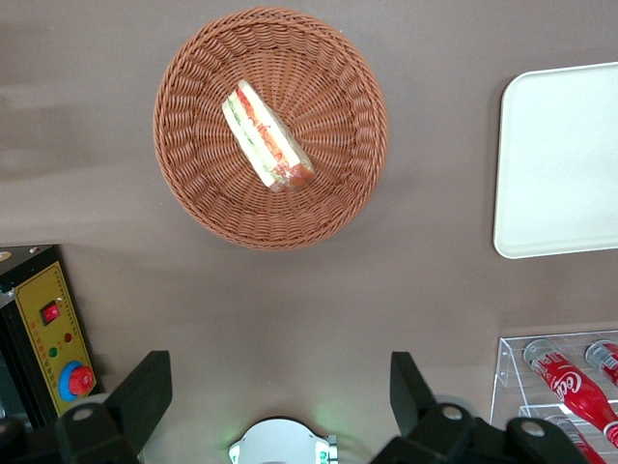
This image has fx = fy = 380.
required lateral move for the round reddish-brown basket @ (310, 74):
Right.
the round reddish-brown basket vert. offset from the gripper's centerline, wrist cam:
20.4 cm up.
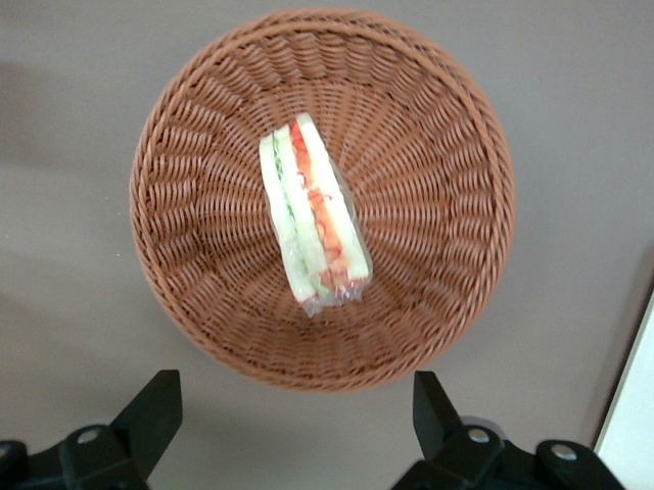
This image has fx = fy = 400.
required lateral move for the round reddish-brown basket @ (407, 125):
Right.
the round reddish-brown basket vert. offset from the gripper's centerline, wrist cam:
12.6 cm up.
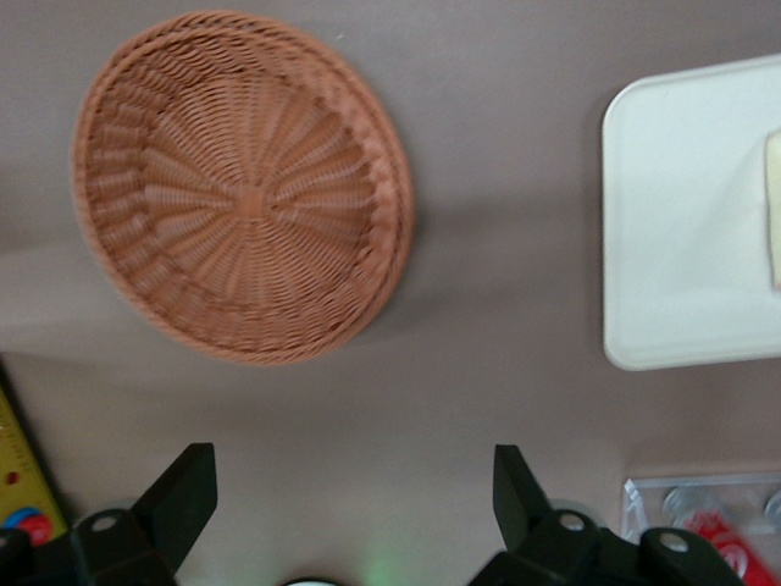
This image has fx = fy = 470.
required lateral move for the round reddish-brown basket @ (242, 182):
Left.
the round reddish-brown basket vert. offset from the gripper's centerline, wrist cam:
11.2 cm up.
